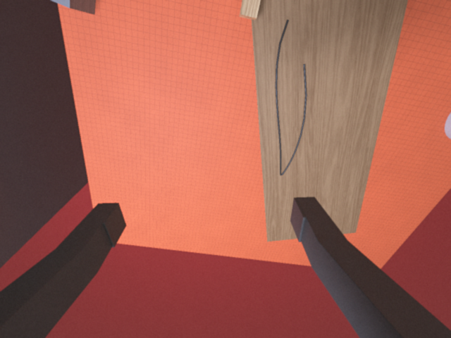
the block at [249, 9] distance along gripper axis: 26 cm
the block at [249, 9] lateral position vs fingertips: 4 cm to the right
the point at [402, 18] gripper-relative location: 26 cm to the right / 11 cm up / 28 cm forward
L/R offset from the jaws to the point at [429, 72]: 34 cm to the right
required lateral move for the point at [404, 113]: right
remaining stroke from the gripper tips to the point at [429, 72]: 28 cm
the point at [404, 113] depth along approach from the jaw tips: 28 cm
